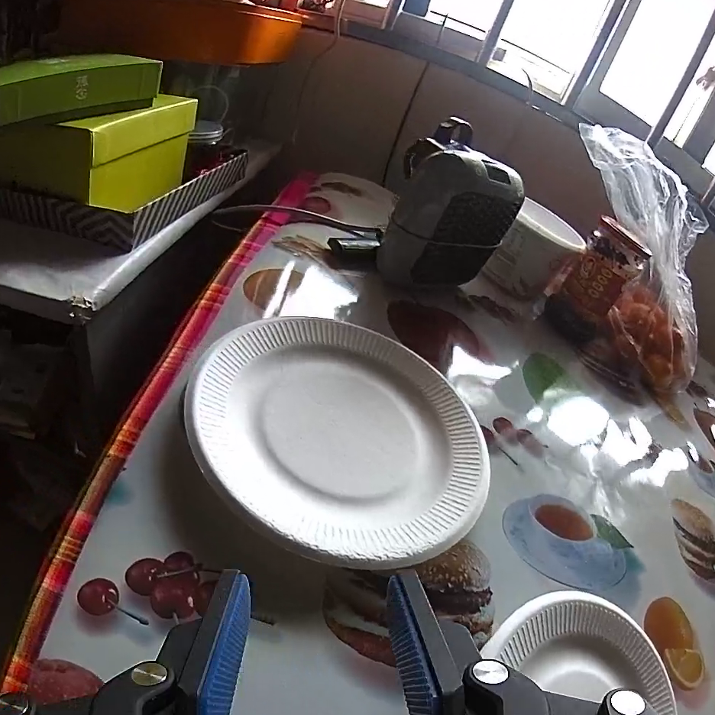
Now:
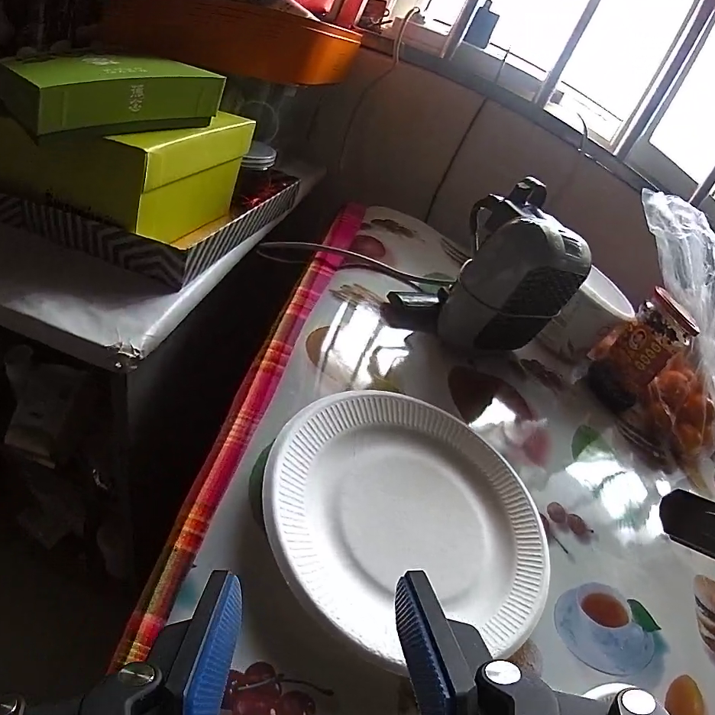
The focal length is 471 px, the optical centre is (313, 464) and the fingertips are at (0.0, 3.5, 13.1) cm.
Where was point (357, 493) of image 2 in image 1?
[284, 402]
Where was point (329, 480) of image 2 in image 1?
[254, 391]
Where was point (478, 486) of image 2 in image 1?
[412, 398]
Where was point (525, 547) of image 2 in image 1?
[462, 451]
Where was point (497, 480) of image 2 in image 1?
[432, 392]
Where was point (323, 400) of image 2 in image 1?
[251, 324]
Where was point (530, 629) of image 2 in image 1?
[467, 526]
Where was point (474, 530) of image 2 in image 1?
[407, 437]
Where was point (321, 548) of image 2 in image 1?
[242, 448]
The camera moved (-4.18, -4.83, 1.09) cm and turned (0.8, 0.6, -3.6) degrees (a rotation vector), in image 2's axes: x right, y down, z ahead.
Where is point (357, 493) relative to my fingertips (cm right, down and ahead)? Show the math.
In image 1: (284, 402)
Lens distortion: small
With the camera's turn undone = (284, 402) rotated by (-0.8, -0.6, 3.6) degrees = (283, 407)
Parallax in y = 407 - 493 = -86 px
Pixels from centre = 407 - 464 = -57 px
Depth = (focal length * move down - pixels from centre * move ahead) / parallax = (471 * (-4.83) - (-57) * 1.09) / (-86) = (-2274.93 - (-62.13)) / (-86) = -2212.8 / (-86) = 25.7 cm
Right of the camera = (x - centre x) * depth / focal length = (357 - 313) * 25.7 / 471 = 2.4 cm
Down from the camera = (y - centre y) * depth / focal length = (493 - 464) * 25.7 / 471 = 1.6 cm
From the fingertips = (right, down, depth) - fingertips = (2.4, 1.6, 25.7) - (0.0, 3.5, 13.1) = (2.4, -1.9, 12.6) cm
Between the fingers? no
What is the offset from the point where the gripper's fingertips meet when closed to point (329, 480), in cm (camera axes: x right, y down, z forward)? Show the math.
In image 1: (254, 391)
Lens distortion: small
With the camera's turn undone = (254, 391) rotated by (-0.8, -0.6, 3.6) degrees = (254, 394)
Parallax in y = 394 - 480 = -86 px
Pixels from centre = 394 - 464 = -70 px
Depth = (focal length * move down - pixels from centre * move ahead) / parallax = (471 * (-4.83) - (-70) * 1.09) / (-86) = (-2274.93 - (-76.3)) / (-86) = -2198.63 / (-86) = 25.6 cm
Right of the camera = (x - centre x) * depth / focal length = (329 - 313) * 25.6 / 471 = 0.9 cm
Down from the camera = (y - centre y) * depth / focal length = (480 - 464) * 25.6 / 471 = 0.9 cm
From the fingertips = (right, down, depth) - fingertips = (0.9, 0.9, 25.6) - (0.0, 3.5, 13.1) = (0.9, -2.6, 12.5) cm
Between the fingers? no
